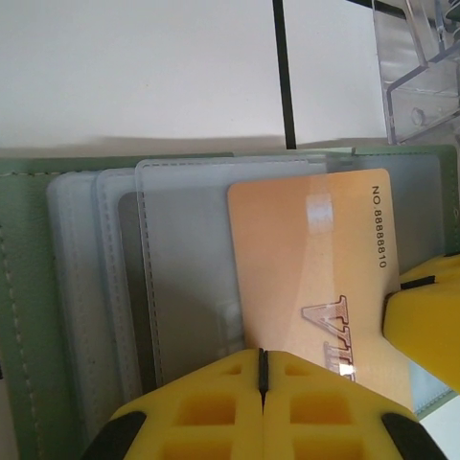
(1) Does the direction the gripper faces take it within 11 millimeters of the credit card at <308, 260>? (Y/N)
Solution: N
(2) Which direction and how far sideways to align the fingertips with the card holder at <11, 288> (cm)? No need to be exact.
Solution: 5 centimeters to the left
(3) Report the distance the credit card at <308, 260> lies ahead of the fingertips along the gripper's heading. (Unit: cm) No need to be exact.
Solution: ~2 centimeters
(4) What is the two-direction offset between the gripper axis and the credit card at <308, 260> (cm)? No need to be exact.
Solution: 1 centimeter to the right and 2 centimeters up
